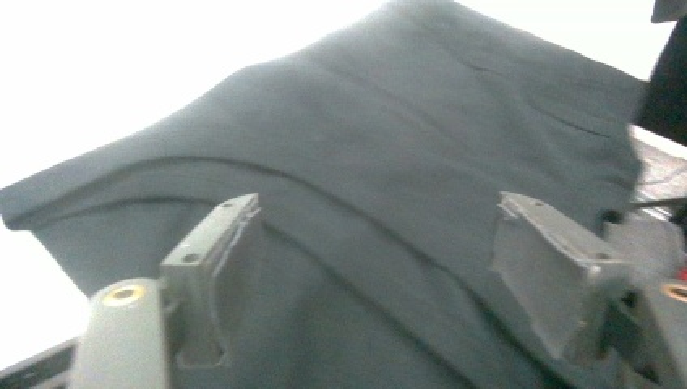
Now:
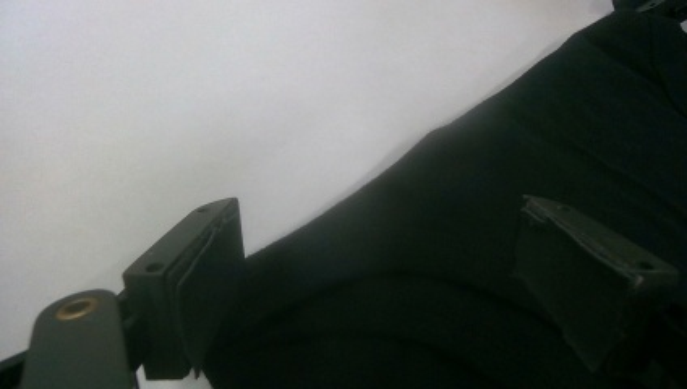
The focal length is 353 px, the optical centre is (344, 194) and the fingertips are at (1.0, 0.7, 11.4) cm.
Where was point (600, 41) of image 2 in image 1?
[403, 11]
